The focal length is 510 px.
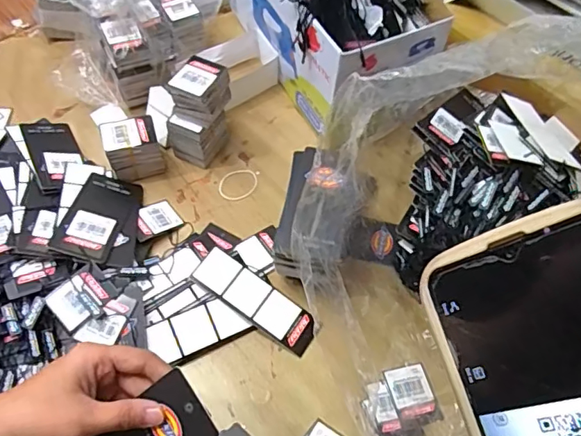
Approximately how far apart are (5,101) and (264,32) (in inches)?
11.94

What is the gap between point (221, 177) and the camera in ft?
1.797

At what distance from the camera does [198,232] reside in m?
0.504

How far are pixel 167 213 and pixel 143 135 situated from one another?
7.9 centimetres

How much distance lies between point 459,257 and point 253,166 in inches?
14.96

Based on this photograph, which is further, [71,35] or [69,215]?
[71,35]

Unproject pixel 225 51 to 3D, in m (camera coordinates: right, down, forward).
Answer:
(-0.077, -0.195, 0.615)

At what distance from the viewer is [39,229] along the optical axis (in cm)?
45.8

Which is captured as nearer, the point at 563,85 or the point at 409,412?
the point at 409,412

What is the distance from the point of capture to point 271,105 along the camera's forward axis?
1.998 feet

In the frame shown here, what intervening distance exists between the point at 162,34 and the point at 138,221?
23.2 cm

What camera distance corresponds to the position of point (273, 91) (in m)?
0.619

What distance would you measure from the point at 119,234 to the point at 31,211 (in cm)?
8.0

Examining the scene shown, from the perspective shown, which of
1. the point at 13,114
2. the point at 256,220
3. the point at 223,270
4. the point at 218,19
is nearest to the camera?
the point at 223,270

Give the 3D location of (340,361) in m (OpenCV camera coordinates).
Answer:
(0.044, 0.127, 0.449)

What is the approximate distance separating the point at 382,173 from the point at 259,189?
0.132 metres

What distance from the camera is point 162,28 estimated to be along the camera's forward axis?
592mm

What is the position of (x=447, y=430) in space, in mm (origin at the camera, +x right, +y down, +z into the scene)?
(127, 174, 410)

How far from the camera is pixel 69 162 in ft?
1.697

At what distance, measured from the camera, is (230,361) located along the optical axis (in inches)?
17.31

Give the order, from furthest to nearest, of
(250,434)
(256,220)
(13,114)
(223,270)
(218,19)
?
(218,19) → (13,114) → (256,220) → (223,270) → (250,434)

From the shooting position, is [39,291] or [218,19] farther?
[218,19]

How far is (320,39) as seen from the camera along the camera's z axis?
488mm
